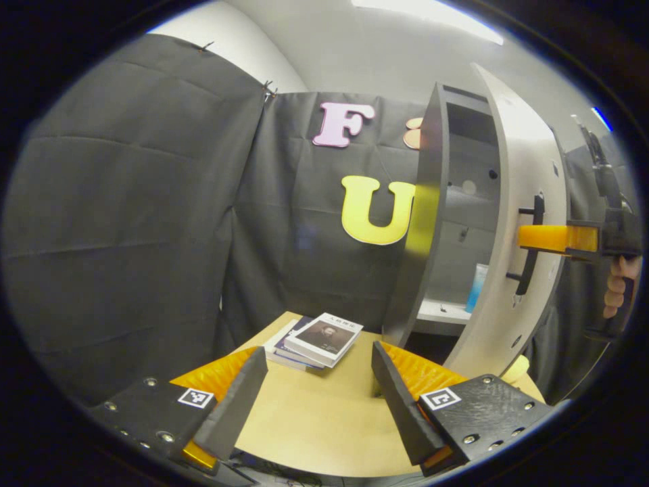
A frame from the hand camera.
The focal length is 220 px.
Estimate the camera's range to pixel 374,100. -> 98.3 centimetres
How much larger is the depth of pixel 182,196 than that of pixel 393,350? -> 60.0 centimetres
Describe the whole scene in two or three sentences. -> A wrist or hand-held gripper camera looks over a light wooden table with a small stack of books and an open cabinet on it. Dark fabric hangs behind, decorated with large colourful letters. Another gripper at the right is by the handle of the cabinet's door.
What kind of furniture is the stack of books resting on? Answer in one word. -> Table
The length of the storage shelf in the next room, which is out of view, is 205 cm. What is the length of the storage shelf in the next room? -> The storage shelf in the next room is 205 cm long.
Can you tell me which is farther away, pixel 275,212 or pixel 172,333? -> pixel 275,212
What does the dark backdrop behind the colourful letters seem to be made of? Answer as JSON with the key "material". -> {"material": "fabric"}
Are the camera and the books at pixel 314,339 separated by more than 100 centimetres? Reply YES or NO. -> NO
